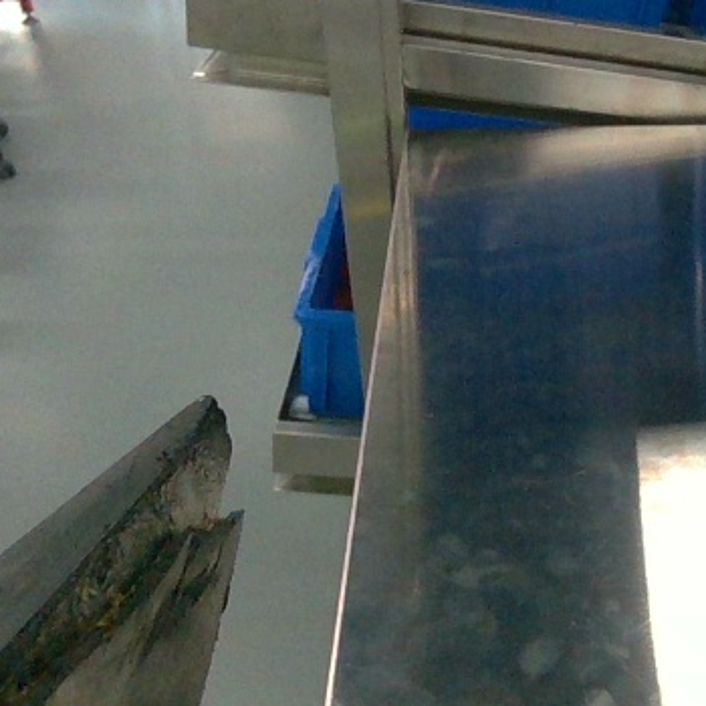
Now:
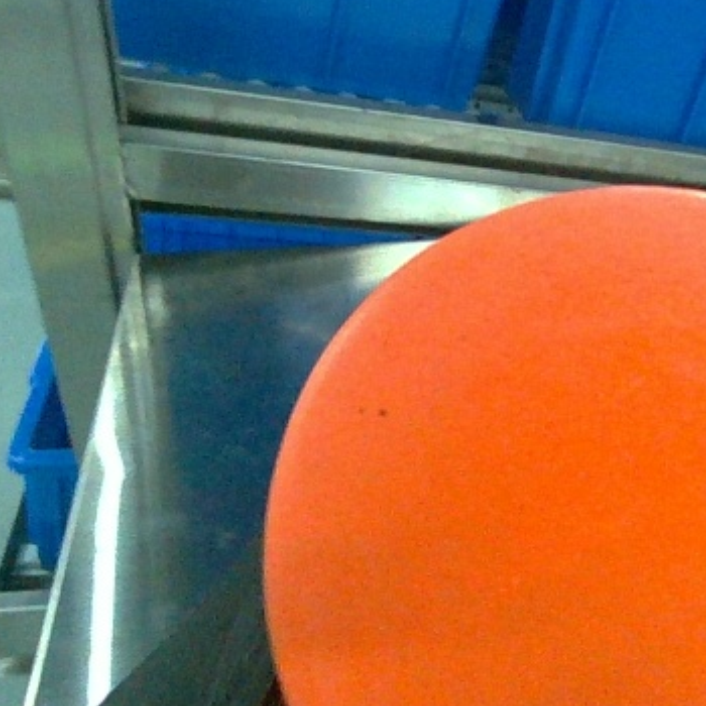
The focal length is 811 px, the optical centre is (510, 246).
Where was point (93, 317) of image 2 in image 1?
[375, 178]
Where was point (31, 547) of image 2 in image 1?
[300, 395]
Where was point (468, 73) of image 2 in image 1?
[660, 1]
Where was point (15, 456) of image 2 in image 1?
[298, 311]
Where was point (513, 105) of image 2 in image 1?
[695, 25]
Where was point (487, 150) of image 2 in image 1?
[673, 58]
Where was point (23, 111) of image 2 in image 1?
[341, 18]
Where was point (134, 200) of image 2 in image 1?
[407, 89]
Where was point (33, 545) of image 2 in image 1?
[302, 393]
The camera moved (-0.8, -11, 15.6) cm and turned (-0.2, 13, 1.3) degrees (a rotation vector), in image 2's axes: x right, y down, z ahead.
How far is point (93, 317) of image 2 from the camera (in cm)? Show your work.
In image 1: (375, 178)
Lens distortion: small
With the camera's turn undone = (375, 178) rotated by (0.2, -13, -1.3) degrees = (173, 176)
Disparity in y = 176 - 317 = -141 px
Pixels from centre = 176 - 246 = -70 px
Depth = (focal length * move down - pixels from centre * move ahead) / disparity = (811 * (-11) - (-70) * 15.6) / (-141) = (-8921 - (-1092)) / (-141) = -7829 / (-141) = 55.5 cm
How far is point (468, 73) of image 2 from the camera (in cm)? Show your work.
In image 1: (660, 1)
Lens distortion: small
With the camera's turn undone = (660, 1) rotated by (0.2, -13, -1.3) degrees = (469, 0)
Disparity in y = 0 - 73 = -73 px
Pixels from centre = 0 - 246 = -246 px
Depth = (focal length * move down - pixels from centre * move ahead) / disparity = (811 * (-11) - (-246) * 15.6) / (-73) = (-8921 - (-3837.6)) / (-73) = -5083.4 / (-73) = 69.6 cm
